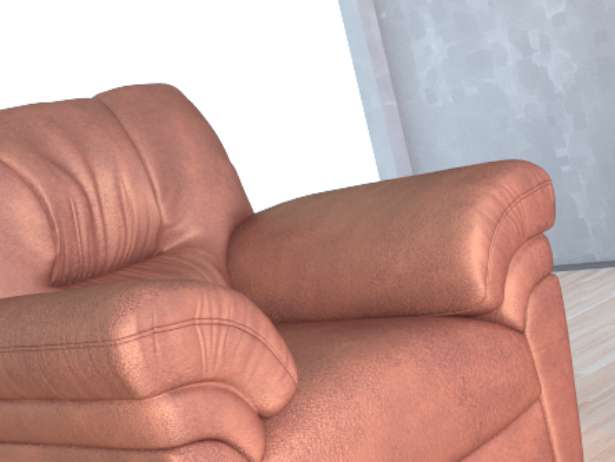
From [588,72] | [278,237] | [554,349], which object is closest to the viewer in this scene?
[554,349]

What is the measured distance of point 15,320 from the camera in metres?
1.64

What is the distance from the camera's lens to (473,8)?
4486mm

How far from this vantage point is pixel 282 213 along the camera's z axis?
239cm

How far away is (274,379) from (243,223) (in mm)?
895

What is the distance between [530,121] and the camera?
14.5 ft

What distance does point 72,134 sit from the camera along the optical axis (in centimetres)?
230

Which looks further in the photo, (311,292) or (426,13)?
(426,13)

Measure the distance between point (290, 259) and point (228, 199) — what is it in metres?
0.26

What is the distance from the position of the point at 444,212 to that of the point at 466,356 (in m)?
0.25

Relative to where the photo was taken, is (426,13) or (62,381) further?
(426,13)

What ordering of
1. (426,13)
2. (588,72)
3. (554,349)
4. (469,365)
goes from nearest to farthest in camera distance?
1. (469,365)
2. (554,349)
3. (588,72)
4. (426,13)

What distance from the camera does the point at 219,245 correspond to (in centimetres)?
236

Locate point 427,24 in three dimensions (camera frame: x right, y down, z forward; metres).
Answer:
(0.45, -0.78, 4.65)

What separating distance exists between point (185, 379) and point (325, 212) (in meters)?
0.80

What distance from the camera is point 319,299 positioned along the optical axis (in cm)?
218

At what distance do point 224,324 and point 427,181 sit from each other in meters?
0.67

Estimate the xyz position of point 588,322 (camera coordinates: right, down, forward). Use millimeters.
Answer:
(809, 265, 3544)

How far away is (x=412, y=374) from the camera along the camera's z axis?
180 centimetres

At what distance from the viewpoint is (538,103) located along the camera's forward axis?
173 inches

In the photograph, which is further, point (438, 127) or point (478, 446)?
point (438, 127)

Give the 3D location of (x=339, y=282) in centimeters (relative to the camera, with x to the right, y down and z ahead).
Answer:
(6, 9, 215)

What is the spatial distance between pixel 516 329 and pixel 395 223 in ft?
0.88
